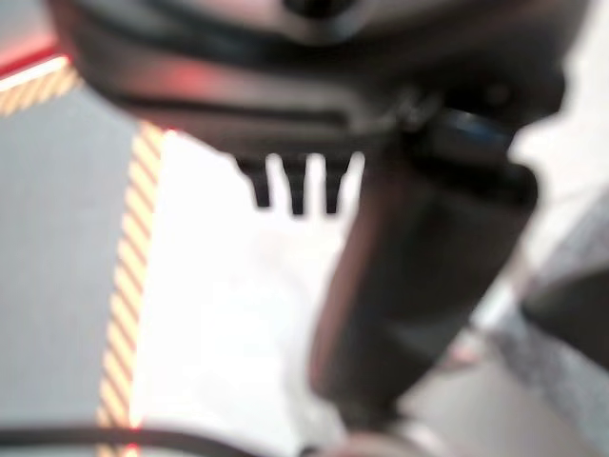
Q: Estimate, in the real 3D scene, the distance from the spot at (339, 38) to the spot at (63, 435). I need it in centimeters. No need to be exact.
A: roughly 11 centimeters
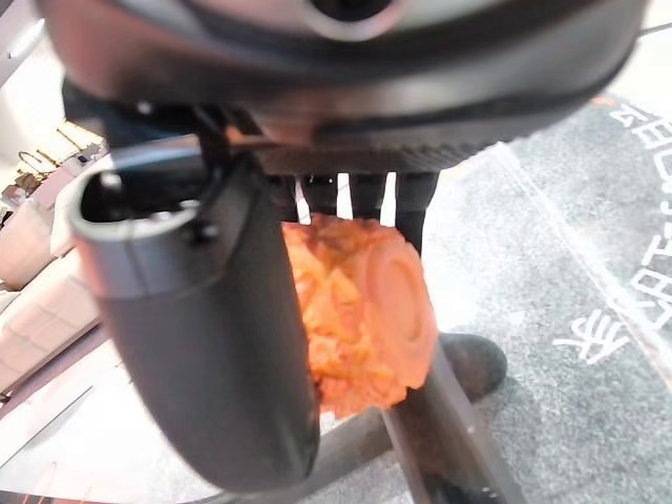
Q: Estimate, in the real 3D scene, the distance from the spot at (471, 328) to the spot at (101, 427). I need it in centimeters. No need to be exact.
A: roughly 34 centimeters
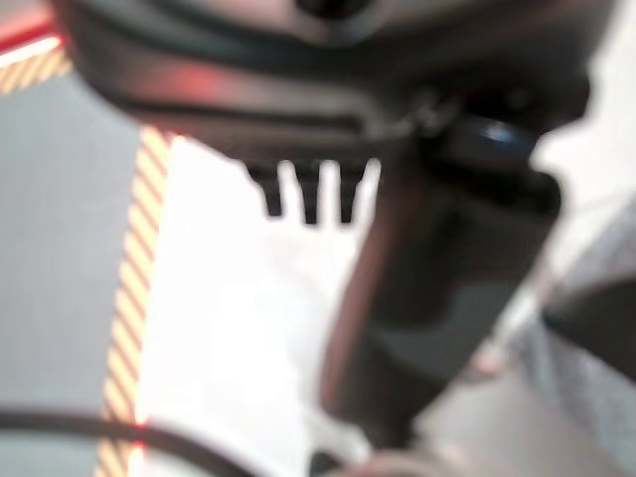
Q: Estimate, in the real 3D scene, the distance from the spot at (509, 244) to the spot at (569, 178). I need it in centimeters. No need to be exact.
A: roughly 41 centimeters
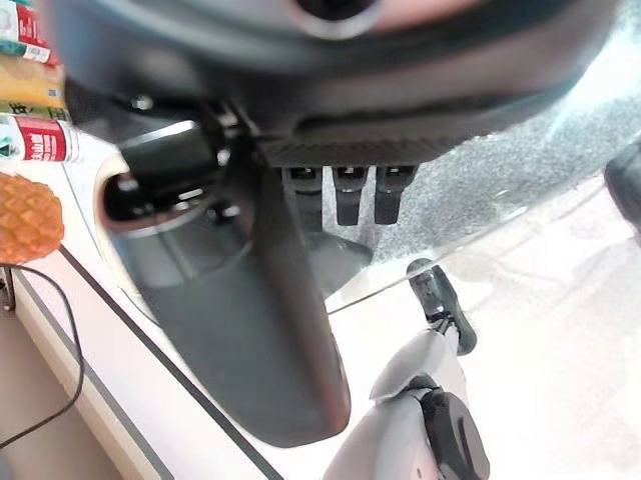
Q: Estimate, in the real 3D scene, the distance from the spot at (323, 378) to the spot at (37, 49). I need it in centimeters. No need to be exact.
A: roughly 49 centimeters
